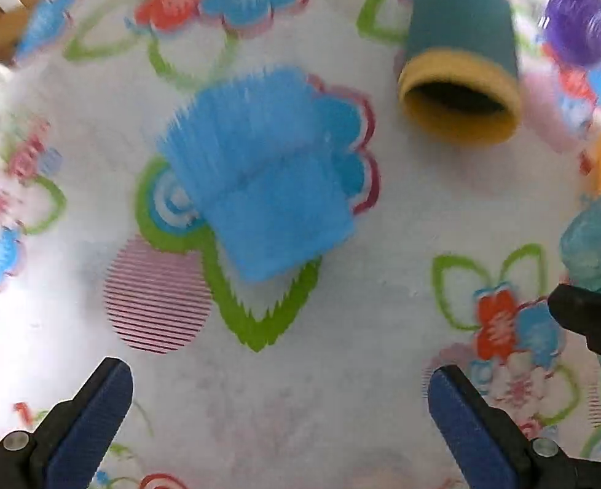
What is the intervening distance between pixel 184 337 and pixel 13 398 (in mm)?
119

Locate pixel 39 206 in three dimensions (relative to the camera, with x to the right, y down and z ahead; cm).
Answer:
(-15.2, -2.3, 18.2)

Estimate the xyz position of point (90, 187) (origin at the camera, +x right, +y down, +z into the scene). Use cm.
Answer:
(-11.7, -3.3, 18.6)

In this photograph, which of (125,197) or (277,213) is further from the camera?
(125,197)

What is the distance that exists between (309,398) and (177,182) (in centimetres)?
12.7

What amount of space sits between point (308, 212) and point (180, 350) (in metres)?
0.094

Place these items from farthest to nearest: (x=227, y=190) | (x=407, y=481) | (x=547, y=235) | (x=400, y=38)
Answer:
(x=400, y=38), (x=547, y=235), (x=407, y=481), (x=227, y=190)

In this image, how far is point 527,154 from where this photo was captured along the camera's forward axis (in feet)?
0.656

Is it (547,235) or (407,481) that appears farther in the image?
(547,235)

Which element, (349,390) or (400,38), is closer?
(349,390)

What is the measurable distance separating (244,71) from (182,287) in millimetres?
128

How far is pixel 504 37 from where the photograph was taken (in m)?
0.158

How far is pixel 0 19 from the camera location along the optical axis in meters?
0.434

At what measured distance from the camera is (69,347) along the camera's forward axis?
0.168 metres

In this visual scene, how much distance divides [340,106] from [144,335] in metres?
0.160

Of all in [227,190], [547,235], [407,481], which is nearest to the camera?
[227,190]

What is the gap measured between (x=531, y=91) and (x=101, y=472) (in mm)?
354

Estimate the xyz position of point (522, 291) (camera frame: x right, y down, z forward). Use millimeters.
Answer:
(124, 25, 183)

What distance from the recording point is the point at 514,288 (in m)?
0.184

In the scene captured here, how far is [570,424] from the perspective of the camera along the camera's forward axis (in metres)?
0.169

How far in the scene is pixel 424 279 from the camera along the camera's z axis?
0.600 feet

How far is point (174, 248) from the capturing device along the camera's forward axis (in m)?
0.181

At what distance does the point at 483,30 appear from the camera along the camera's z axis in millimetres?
153
